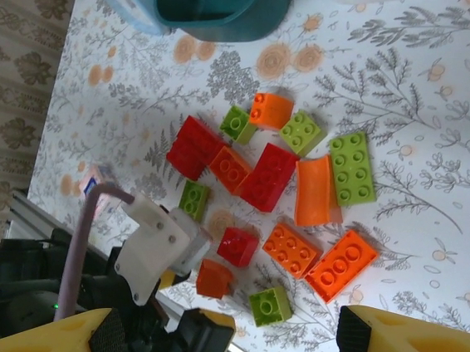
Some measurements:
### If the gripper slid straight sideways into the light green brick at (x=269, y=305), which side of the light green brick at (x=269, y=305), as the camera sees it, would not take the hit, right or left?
Right

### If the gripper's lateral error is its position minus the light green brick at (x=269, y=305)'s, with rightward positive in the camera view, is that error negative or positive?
Negative

